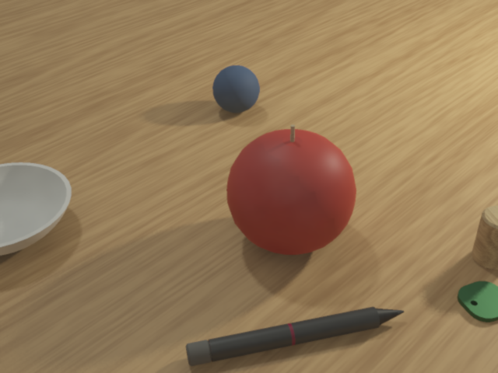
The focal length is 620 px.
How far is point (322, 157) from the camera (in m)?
0.352
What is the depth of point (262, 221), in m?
0.350
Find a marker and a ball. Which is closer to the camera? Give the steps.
Marker: pixel (287, 335), depth ≈ 32.3 cm
Ball: pixel (236, 88), depth ≈ 50.6 cm
Depths: 32.3 < 50.6
Closer to the camera: marker
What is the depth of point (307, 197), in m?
0.342
